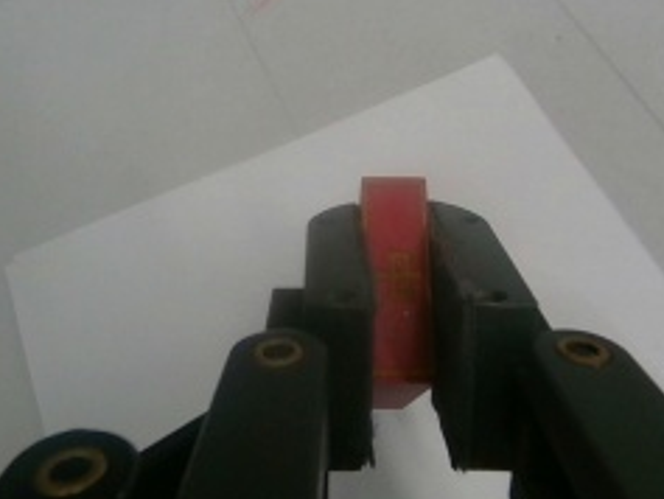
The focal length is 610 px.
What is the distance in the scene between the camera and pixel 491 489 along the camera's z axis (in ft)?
0.43

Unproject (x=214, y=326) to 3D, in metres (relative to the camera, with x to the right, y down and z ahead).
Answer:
(-0.029, 0.019, 0.151)

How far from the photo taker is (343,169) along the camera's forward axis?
164 mm

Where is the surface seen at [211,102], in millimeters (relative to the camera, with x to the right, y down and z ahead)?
(-35, -43, 176)

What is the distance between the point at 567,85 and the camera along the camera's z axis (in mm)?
171

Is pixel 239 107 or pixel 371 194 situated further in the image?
pixel 239 107

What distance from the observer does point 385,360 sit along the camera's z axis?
0.09 m

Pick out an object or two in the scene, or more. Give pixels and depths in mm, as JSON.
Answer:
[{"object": "red block", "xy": [396, 284], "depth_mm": 95}]

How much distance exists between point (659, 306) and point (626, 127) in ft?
0.17

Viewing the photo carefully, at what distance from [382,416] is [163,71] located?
0.12m

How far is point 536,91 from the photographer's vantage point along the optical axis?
17.0 centimetres

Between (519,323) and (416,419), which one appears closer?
(519,323)

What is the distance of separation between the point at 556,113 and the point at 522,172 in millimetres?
22

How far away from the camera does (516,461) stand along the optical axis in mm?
76

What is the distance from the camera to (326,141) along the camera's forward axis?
0.17m

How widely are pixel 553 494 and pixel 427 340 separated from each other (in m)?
0.03

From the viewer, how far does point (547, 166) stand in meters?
0.16

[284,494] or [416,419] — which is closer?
[284,494]
